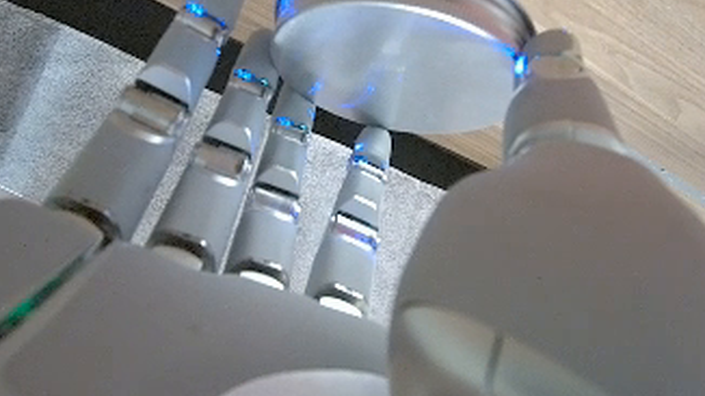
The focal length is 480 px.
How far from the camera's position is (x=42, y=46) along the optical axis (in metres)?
0.459

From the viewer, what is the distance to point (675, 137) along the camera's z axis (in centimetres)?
42.1

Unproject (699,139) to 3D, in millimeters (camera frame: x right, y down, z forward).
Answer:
(296, -47, 411)

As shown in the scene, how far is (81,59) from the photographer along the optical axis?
47.3 centimetres

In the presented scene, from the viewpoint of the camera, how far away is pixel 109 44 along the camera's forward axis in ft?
1.637

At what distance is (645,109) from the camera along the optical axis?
0.391 m

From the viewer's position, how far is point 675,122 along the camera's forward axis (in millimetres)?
395

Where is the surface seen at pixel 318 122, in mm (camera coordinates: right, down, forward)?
(-41, -88, 588)

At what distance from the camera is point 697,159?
0.444m

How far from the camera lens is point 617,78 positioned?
0.361 m

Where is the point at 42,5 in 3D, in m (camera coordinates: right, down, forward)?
(-0.321, -0.185, 0.479)

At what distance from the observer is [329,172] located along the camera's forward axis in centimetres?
58.4
